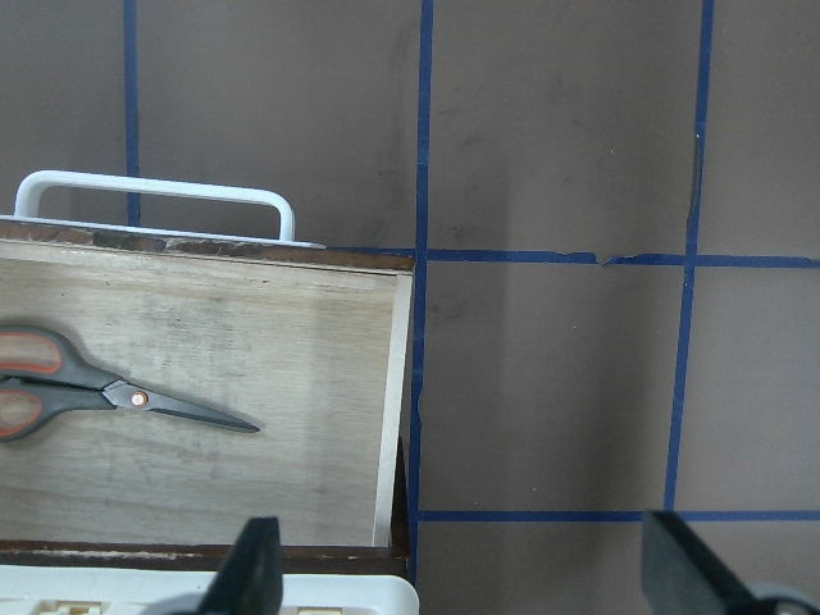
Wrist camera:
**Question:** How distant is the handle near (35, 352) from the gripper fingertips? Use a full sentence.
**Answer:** The gap between the jaw tips and the handle near (35, 352) is about 342 mm.

